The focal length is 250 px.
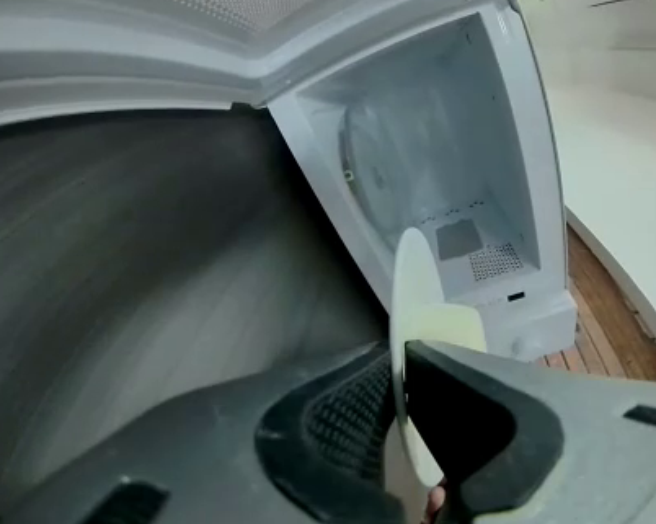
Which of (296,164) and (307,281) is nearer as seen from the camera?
(307,281)

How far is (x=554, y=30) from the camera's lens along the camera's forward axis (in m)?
1.43

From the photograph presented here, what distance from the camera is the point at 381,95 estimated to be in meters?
0.38

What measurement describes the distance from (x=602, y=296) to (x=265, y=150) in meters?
1.14

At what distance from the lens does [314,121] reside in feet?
0.73

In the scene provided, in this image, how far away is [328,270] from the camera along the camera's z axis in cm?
27.5

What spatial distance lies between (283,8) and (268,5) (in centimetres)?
1.0

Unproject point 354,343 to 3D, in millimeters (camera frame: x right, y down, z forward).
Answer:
(28, 92, 278)

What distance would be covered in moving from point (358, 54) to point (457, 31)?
113 mm

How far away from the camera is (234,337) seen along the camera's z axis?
165 mm

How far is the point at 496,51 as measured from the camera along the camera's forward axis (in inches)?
4.69

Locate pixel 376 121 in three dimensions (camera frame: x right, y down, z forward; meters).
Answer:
(0.080, -0.260, 0.406)

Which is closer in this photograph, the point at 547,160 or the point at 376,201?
the point at 547,160

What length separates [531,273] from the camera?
9.00 inches

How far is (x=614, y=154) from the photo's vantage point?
2.351ft

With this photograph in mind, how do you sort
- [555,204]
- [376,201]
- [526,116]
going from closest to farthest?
1. [526,116]
2. [555,204]
3. [376,201]

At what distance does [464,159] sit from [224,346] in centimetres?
47.4

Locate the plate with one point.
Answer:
[407,294]
